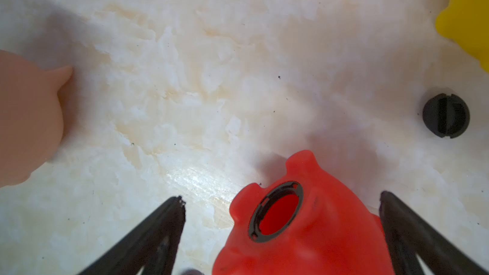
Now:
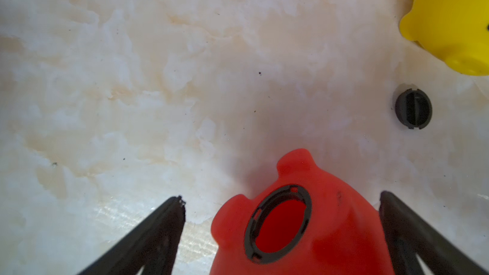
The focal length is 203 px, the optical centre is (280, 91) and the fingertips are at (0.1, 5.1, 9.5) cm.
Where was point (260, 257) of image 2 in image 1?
[257, 236]
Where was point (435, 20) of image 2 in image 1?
[469, 21]
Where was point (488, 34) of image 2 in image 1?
out of view
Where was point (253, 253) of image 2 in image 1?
[253, 232]
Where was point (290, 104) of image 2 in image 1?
[306, 105]
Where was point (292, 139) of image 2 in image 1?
[307, 138]
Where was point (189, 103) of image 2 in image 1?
[220, 103]
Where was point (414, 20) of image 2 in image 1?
[449, 18]
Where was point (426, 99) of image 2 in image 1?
[463, 105]
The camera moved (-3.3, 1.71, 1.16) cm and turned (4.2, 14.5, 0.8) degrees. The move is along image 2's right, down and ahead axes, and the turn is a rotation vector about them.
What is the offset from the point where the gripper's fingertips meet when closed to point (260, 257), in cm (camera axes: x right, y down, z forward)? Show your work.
Match in image 1: (257, 236)
Lens distortion: small
With the camera's turn undone = (257, 236) rotated by (-4.2, -14.5, -0.8) degrees = (201, 271)
Shift in x = 201 - 260 = -59 px
Pixels from centre = 201 - 280 = -79 px
Depth = (focal length · move right - pixels from centre · move ahead) / shift = (203 · (-3.3) - (-79) · 1.16) / (-59) = (-669.9 - (-91.64)) / (-59) = -578.26 / (-59) = 9.8 cm
Right of the camera ≈ -1.0 cm
Down from the camera ≈ 7.5 cm
From the fingertips = (right, down, depth) - fingertips = (-1.0, 7.5, 9.8) - (0.1, 5.1, 9.5) = (-1.1, 2.4, 0.3) cm
Between the fingers? no
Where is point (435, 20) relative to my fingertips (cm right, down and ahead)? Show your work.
Match in image 1: (469, 21)
Lens distortion: small
With the camera's turn undone = (469, 21) rotated by (-4.2, -14.5, -0.8) degrees = (387, 46)
Shift in x = 387 - 435 = -48 px
Pixels from centre = 387 - 280 = 107 px
Depth = (focal length · move right - pixels from centre · move ahead) / shift = (203 · (-3.3) - 107 · 1.16) / (-48) = (-669.9 - 124.12) / (-48) = -794.02 / (-48) = 16.5 cm
Right of the camera ≈ 12.6 cm
Down from the camera ≈ -5.4 cm
From the fingertips = (right, down, depth) - fingertips = (12.6, -5.4, 16.5) - (0.1, 5.1, 9.5) = (12.5, -10.5, 7.0) cm
Between the fingers? no
